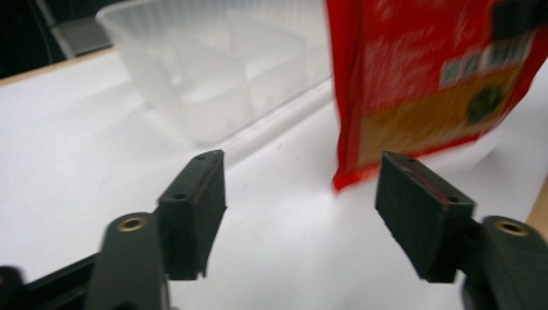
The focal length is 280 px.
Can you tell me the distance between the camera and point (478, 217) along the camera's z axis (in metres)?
0.20

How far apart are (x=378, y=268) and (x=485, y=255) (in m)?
0.12

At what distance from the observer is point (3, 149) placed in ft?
0.86

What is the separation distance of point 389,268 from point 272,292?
0.241ft

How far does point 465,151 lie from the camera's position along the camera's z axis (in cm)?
24.2

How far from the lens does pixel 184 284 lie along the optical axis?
0.17 m

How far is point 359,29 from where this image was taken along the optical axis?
0.14m

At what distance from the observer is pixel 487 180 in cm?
21.9

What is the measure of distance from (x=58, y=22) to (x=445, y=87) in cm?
170.3

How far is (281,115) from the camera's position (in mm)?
286

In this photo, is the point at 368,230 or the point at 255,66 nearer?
the point at 368,230

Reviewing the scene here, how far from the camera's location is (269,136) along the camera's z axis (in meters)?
0.26

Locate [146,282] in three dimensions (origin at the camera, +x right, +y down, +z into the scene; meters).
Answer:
(-0.023, 0.023, 0.050)

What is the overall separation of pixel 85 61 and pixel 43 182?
234 mm

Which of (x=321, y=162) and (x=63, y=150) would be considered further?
(x=63, y=150)

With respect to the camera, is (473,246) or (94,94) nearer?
(473,246)

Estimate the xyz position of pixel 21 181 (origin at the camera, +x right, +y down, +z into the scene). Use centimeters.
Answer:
(-21.1, 2.2, 23.3)
